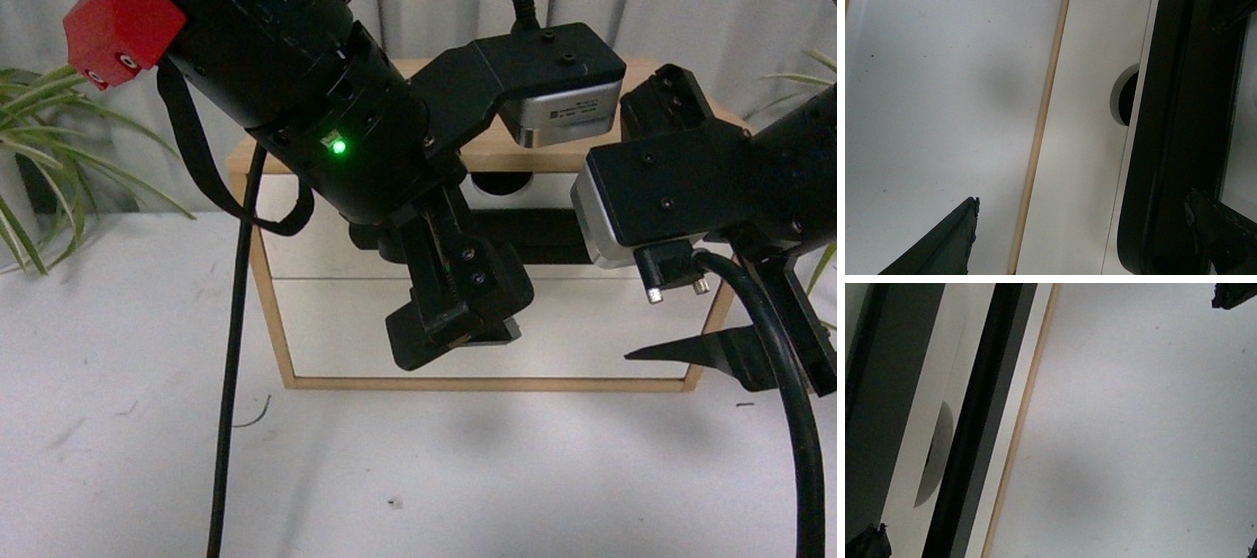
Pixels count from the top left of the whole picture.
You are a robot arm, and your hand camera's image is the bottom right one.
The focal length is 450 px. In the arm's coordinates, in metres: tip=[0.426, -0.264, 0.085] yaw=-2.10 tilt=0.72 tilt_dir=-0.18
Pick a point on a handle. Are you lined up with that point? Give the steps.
Handle: at (987, 418)
Where the gripper would land if lowered vertically: (1112, 514)
Gap right in the image ≈ -0.019 m
Gap up in the image ≈ 0.026 m
Image right, in the arm's axes = (cos(yaw), sin(yaw)) = (cos(-2.10), sin(-2.10)) = (-0.505, -0.863)
Image up, in the arm's axes = (-sin(yaw), cos(yaw)) = (0.863, -0.505)
Move = gap right × image right + gap up × image up = -0.019 × (-0.505, -0.863) + 0.026 × (0.863, -0.505) = (0.032, 0.003) m
Goal = tip + move = (0.426, -0.264) + (0.032, 0.003) = (0.458, -0.261) m
Length of the move = √(0.032² + 0.003²) = 0.032 m
Lined up (within 0.02 m)? 0.032 ≥ 0.02, so no
